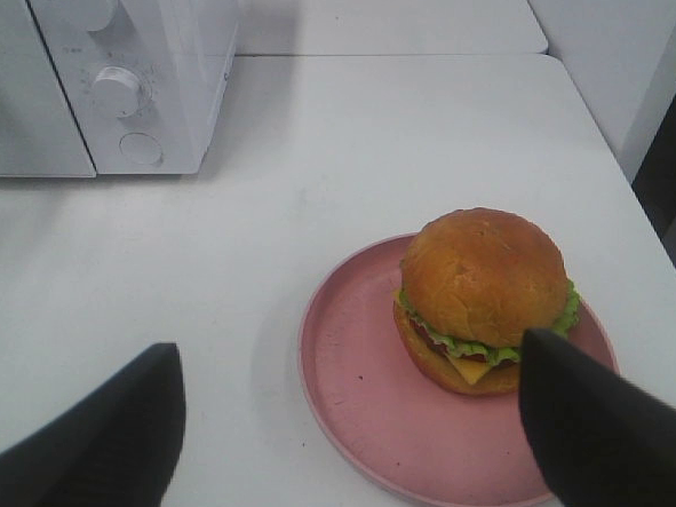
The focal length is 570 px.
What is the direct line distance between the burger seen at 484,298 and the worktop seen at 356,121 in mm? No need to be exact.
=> Estimated: 317 mm.
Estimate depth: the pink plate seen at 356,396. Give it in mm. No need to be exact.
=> Roughly 388 mm from the viewpoint.
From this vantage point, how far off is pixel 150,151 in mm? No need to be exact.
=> Pixel 150,151 sits about 500 mm away.
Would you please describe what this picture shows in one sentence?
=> A burger with lettuce and cheese sits on a round pink plate on a white surface, with dark gripper fingers at the lower edges and a pale grey unit with round knobs at the top left.
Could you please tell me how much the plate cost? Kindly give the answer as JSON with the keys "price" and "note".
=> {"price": null, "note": "The price of the plate can't be told from the photo."}
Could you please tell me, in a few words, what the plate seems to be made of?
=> Plastic or ceramic, it seems
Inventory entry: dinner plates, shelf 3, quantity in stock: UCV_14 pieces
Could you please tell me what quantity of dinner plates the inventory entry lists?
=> UCV_14 pieces
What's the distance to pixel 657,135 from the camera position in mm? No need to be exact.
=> Looks like 527 mm.
